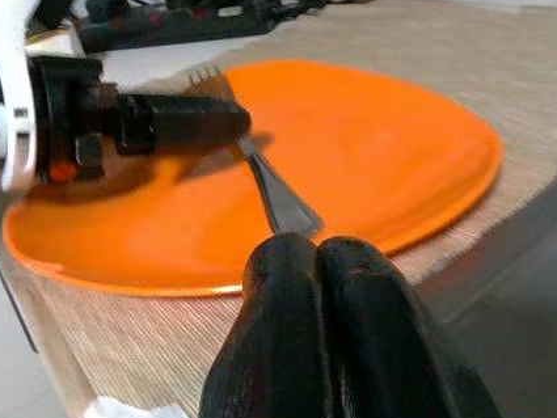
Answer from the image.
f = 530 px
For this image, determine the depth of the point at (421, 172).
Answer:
24.8 centimeters
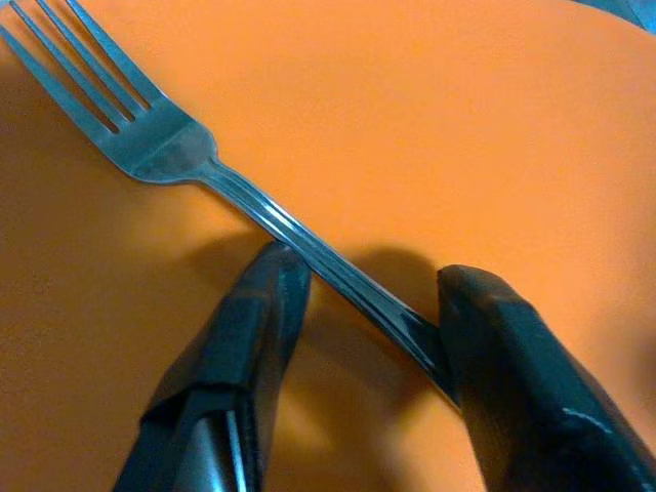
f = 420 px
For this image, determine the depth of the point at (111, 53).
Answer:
11.9 centimeters
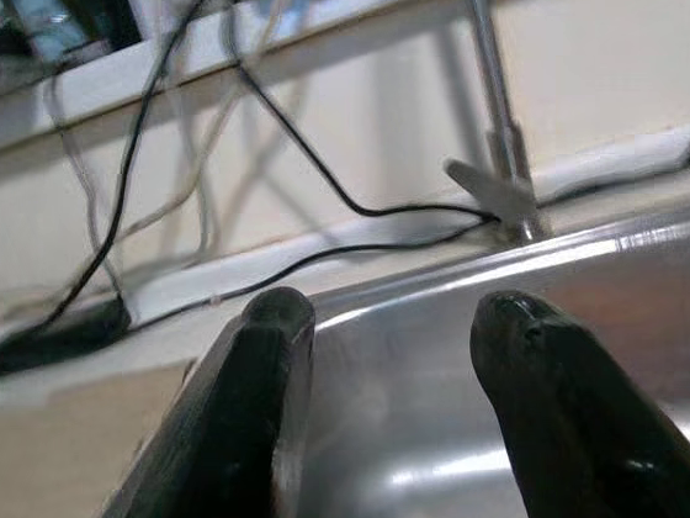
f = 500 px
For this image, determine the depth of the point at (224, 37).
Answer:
39.3 centimeters
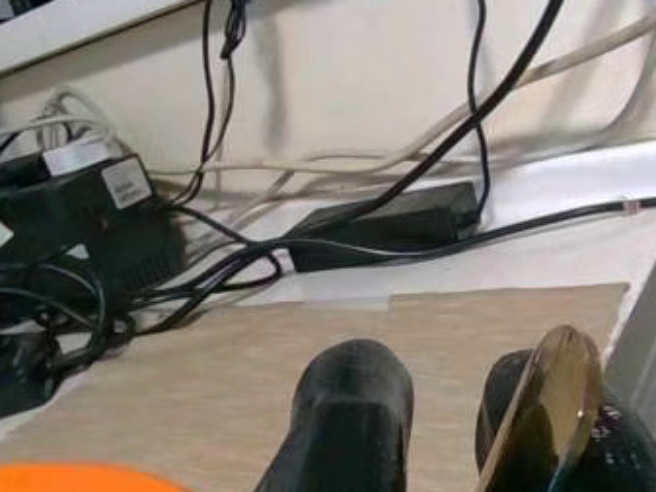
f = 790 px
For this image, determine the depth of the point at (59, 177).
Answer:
63.6 centimeters
